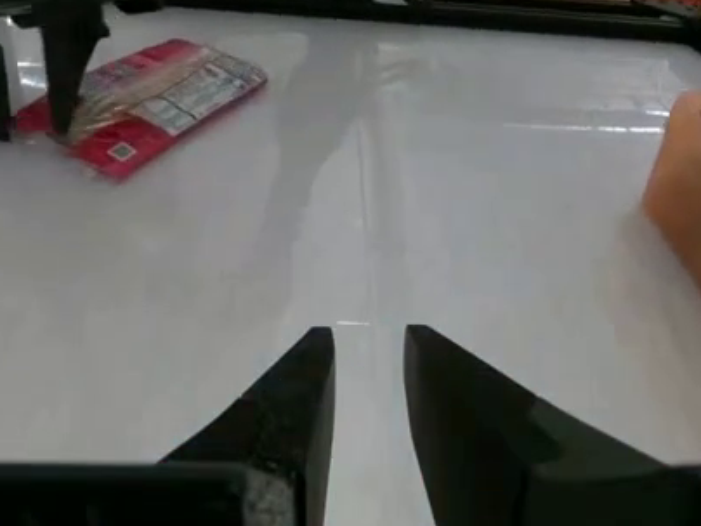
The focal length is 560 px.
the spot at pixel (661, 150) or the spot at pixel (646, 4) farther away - the spot at pixel (646, 4)
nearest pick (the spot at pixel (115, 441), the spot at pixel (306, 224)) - the spot at pixel (115, 441)
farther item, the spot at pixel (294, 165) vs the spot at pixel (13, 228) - the spot at pixel (294, 165)
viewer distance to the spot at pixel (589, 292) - 296 millimeters
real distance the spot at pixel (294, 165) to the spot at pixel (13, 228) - 162 millimeters
